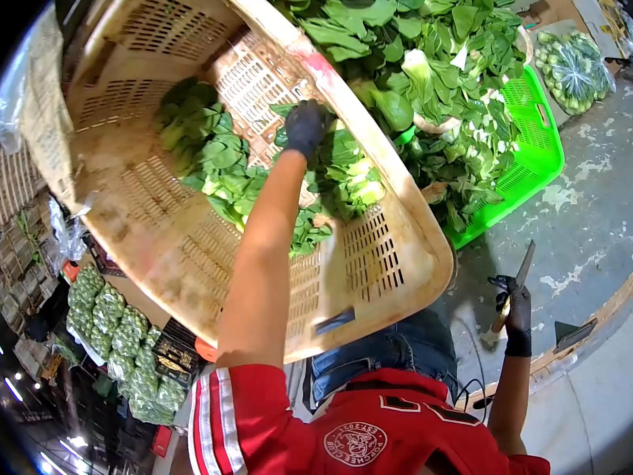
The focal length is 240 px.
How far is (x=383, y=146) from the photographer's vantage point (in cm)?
21.8

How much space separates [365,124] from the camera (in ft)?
0.685

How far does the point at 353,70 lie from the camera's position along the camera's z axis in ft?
1.220

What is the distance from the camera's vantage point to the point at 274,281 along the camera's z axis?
0.263 meters

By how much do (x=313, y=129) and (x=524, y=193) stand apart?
2.971 feet

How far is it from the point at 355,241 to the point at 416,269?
20.9 cm

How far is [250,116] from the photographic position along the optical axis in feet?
1.749

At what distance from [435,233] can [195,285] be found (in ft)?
1.549

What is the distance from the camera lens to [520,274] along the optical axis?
347 mm

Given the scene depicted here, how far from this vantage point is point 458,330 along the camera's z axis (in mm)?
654

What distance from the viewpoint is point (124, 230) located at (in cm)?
37.9

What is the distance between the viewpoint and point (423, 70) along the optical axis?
356 mm

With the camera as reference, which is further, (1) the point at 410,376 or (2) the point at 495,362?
(2) the point at 495,362

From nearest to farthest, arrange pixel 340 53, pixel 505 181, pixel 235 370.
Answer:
1. pixel 235 370
2. pixel 340 53
3. pixel 505 181

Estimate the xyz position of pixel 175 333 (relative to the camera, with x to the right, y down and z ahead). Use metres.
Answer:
(-1.150, 0.756, 1.602)

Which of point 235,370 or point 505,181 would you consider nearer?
point 235,370

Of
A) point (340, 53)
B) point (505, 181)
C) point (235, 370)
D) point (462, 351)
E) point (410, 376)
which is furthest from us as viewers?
point (505, 181)

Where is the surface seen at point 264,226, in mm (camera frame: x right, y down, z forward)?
(-65, -14, 296)

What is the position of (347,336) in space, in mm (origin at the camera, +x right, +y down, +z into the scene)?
(49, 166, 383)

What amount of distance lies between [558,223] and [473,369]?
600 mm

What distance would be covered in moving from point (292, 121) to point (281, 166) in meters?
0.129

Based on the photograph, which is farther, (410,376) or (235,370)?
(410,376)

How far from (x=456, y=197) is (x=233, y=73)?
81.5 centimetres
